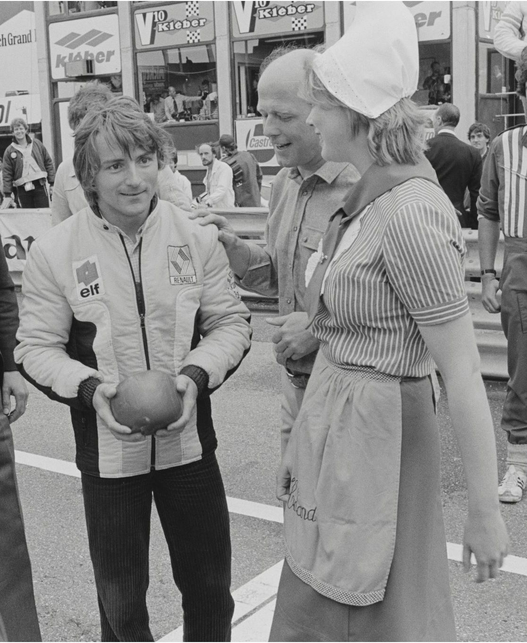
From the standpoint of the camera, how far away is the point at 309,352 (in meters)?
2.84

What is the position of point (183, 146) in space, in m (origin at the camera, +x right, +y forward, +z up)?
(-1.71, 18.69, 3.77)

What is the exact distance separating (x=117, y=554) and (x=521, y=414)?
9.34 ft

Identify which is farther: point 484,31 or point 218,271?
point 484,31

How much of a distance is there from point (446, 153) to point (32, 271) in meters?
6.93

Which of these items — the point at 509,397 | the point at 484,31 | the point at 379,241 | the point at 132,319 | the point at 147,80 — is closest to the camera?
the point at 379,241

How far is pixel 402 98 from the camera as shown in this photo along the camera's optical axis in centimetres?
213

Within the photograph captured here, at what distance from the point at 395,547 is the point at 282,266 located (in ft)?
4.24

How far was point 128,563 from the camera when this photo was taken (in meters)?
2.73

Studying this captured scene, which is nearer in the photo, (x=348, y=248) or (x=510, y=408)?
(x=348, y=248)

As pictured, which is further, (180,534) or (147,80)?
(147,80)

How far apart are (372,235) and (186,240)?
0.85m

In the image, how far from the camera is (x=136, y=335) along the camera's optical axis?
2654 mm

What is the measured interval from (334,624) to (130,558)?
2.75 feet

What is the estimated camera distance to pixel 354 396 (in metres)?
2.14

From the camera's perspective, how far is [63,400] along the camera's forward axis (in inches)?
102

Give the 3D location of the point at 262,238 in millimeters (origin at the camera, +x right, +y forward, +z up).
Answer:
(-8, 10383, 995)

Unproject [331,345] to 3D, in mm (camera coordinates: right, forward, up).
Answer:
(175, 2240, -62)

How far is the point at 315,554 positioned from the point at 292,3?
16.2 m

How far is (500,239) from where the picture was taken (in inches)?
285

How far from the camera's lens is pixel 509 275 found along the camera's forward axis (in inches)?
189

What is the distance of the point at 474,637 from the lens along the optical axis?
342 cm

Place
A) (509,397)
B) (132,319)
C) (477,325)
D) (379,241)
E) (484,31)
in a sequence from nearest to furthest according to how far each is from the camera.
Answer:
(379,241), (132,319), (509,397), (477,325), (484,31)
